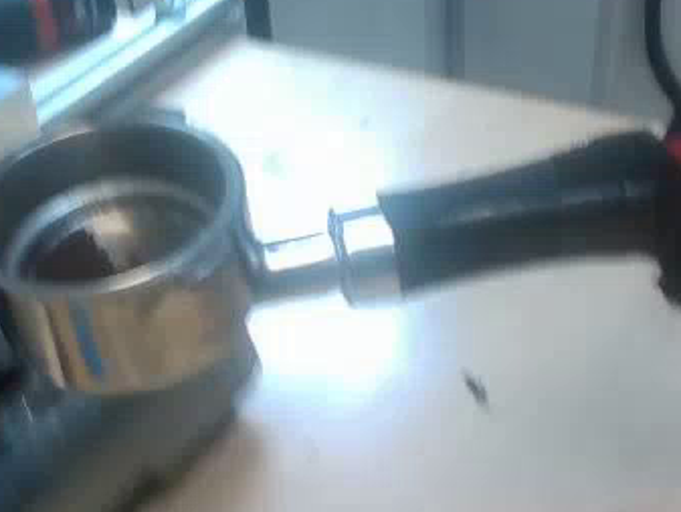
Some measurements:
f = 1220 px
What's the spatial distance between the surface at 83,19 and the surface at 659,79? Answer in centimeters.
about 82.3 cm

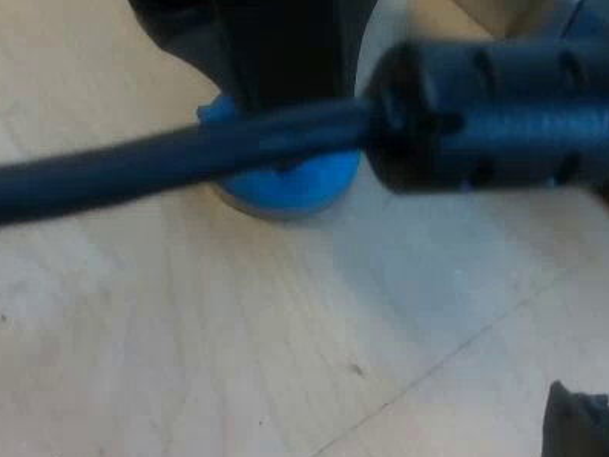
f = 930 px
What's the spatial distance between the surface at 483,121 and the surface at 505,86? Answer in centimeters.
about 0.8 cm

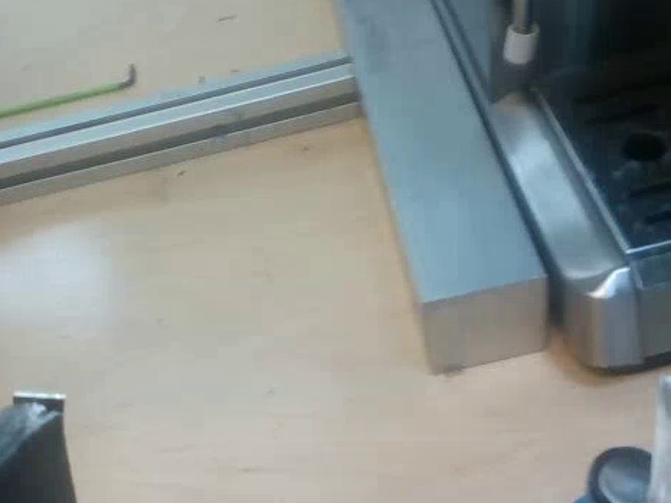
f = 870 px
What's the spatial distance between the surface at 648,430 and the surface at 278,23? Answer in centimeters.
about 36.2 cm

